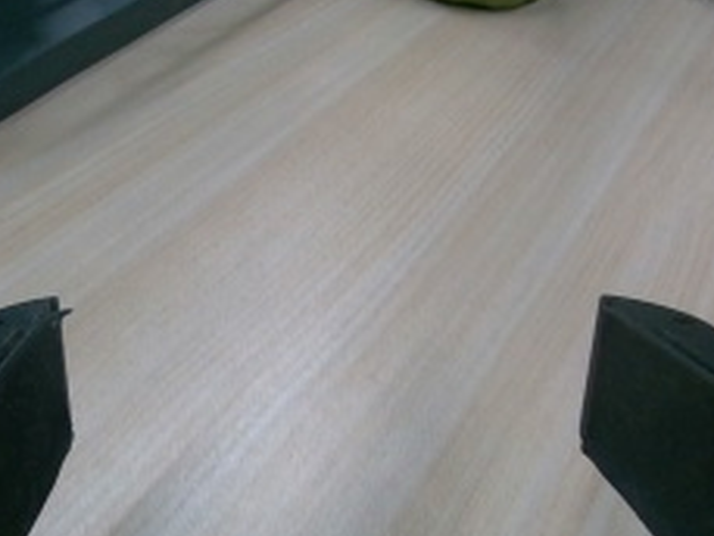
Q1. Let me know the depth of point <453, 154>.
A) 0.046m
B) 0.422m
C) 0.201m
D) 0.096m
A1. C)

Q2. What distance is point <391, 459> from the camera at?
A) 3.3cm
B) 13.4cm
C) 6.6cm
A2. B)

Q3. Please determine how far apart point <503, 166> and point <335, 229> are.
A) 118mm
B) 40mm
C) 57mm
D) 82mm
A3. C)

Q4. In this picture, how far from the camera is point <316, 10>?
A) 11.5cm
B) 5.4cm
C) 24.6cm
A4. C)

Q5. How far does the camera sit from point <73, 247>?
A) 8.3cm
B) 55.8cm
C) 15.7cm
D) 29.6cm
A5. C)

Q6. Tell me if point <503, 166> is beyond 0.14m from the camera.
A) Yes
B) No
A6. A)

